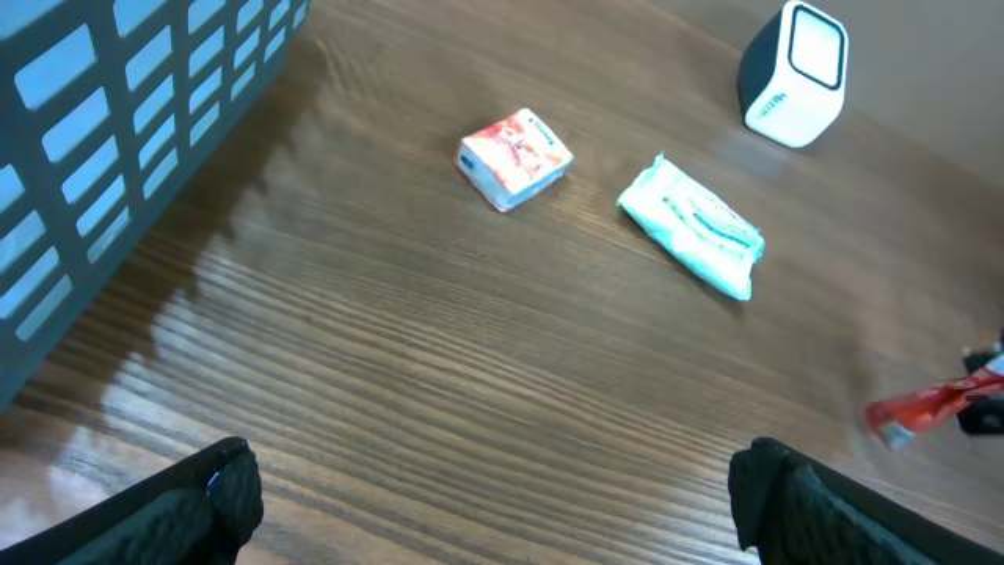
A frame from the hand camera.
the package at column 681, row 214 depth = 387 mm
the package at column 681, row 214 tip-to-tip length = 111 mm
